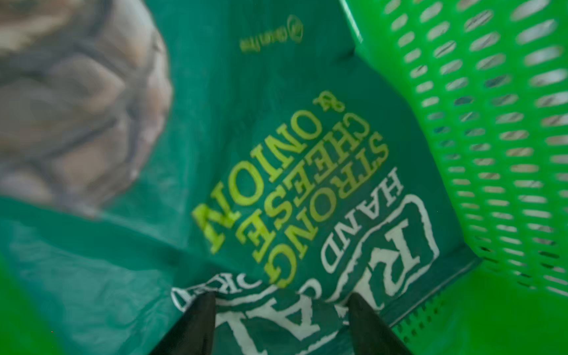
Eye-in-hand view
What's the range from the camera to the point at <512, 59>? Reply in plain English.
From the lens, the point at <512, 59> is about 8.3 cm away.
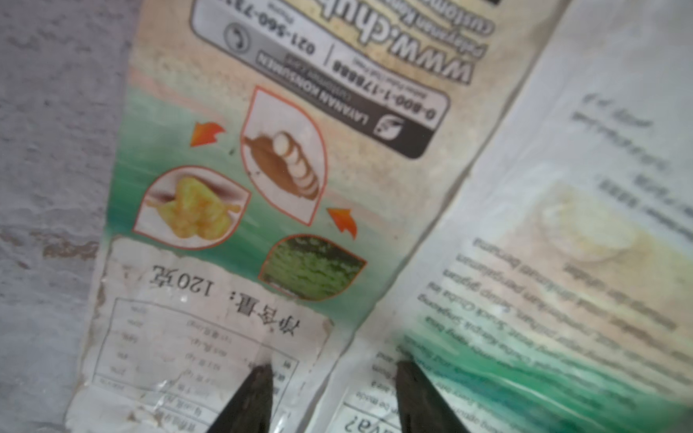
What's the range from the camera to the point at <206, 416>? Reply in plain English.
From the lens, the point at <206, 416> is about 10.2 cm away.
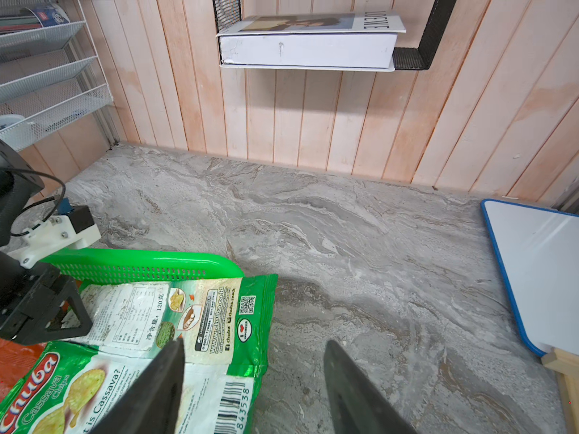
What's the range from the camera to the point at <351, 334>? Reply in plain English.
From the lens, the point at <351, 334> is about 36.6 cm away.
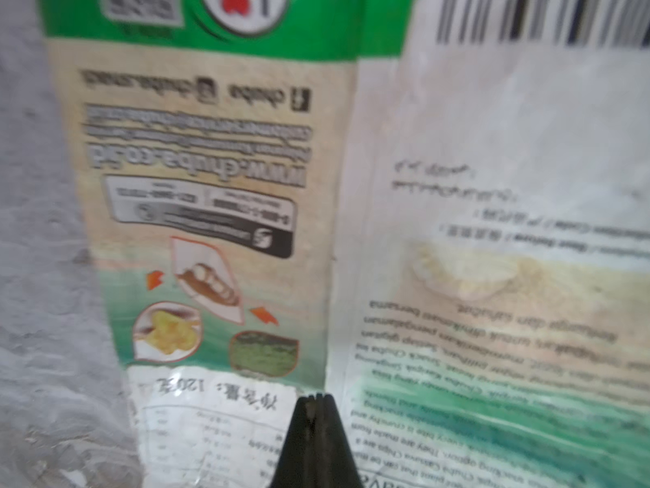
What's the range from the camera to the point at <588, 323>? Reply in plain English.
From the lens, the point at <588, 323> is about 7.5 cm away.
